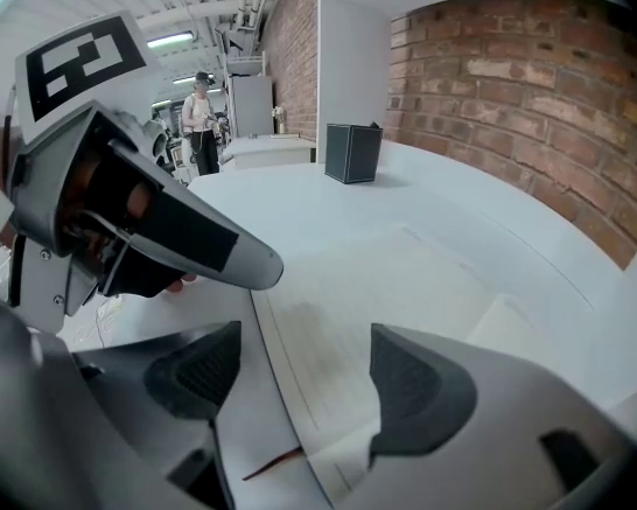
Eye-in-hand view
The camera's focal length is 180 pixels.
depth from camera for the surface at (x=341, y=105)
0.409 meters.
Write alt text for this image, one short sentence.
A wrist-camera view of two grippers over a white table with open paper pages, in a room with brick walls.
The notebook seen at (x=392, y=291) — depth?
0.150 meters.
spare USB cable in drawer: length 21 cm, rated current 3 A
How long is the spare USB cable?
21 cm
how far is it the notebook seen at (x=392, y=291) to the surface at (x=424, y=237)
0.114 meters.
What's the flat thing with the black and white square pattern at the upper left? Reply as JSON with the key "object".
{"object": "fiducial marker"}
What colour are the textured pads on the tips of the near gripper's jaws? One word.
Black
